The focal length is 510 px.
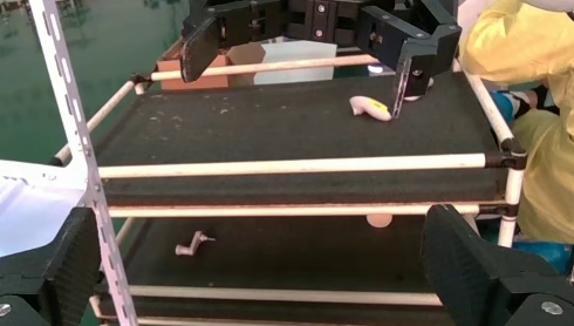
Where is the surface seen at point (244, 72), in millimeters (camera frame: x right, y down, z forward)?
(-149, -305, 1736)

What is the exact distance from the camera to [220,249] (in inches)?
60.99

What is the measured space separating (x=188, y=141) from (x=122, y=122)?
0.330 metres

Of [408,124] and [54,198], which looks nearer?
[54,198]

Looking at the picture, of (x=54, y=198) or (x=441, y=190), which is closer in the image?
(x=54, y=198)

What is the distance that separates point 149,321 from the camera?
1.312 metres

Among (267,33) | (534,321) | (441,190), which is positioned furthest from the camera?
(441,190)

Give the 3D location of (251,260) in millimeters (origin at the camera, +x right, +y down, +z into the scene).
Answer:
(-109, 290, 1494)

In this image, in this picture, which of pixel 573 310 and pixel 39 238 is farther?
pixel 39 238

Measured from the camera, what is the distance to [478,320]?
5.08 inches

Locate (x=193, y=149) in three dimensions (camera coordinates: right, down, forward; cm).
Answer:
(-24.6, -3.5, 132.3)

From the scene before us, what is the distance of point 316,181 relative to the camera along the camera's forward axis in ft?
3.753

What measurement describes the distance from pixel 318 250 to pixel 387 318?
0.309 metres

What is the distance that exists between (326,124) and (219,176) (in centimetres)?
35.1

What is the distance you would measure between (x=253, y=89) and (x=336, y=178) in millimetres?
687

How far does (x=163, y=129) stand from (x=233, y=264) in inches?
17.69

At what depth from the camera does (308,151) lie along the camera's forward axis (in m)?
1.240

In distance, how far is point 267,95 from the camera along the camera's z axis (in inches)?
65.37

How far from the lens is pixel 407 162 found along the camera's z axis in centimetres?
110.8

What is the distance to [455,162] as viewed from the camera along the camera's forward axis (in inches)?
43.13

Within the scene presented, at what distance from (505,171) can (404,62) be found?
923 millimetres

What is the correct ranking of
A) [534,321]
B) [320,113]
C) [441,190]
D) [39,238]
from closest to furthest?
[534,321] → [39,238] → [441,190] → [320,113]

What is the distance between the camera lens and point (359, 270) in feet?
4.750
